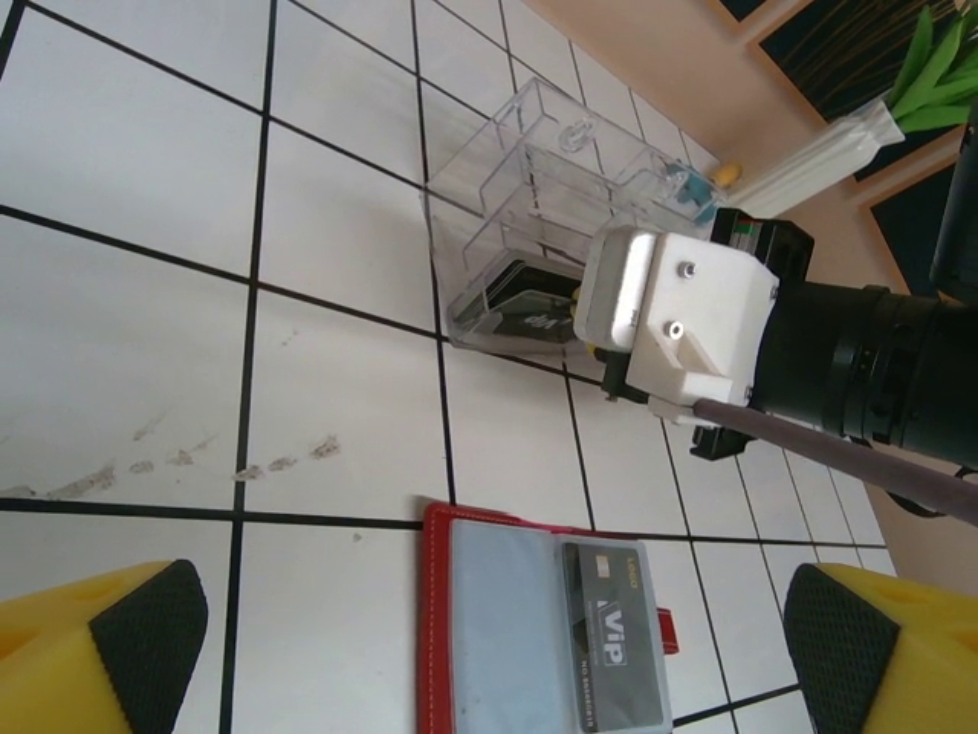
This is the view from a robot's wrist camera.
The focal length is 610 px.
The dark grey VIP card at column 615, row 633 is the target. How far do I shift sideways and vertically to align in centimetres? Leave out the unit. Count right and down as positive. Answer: +6.3, +18.1
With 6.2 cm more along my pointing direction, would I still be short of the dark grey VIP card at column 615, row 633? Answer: Yes.
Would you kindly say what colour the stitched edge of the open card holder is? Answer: The stitched edge of the card holder is red.
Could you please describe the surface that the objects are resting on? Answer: They are resting on a surface of white square tiles with dark grout lines.
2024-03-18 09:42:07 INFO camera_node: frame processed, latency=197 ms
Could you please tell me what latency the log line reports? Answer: 197 ms
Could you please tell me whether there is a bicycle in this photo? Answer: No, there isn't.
